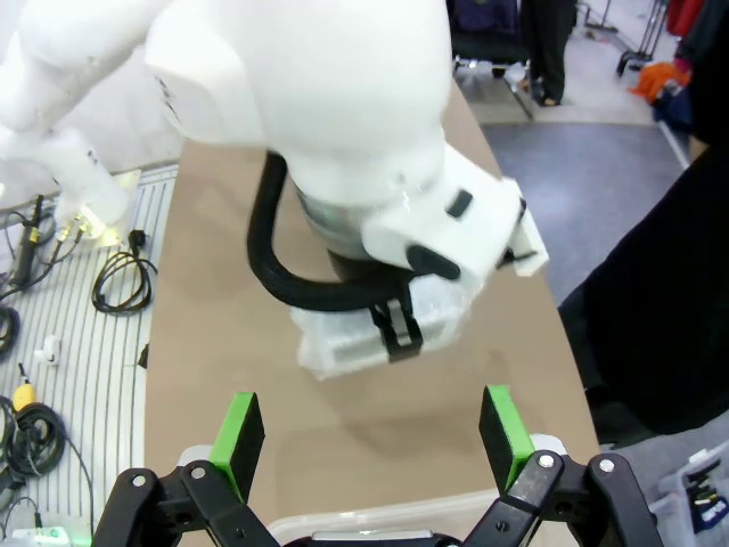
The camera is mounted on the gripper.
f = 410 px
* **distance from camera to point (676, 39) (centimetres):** 284
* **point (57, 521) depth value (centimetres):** 51
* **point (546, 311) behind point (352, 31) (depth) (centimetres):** 43
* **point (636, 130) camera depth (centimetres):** 217
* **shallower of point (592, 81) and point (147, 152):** point (147, 152)
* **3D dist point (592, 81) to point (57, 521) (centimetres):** 351
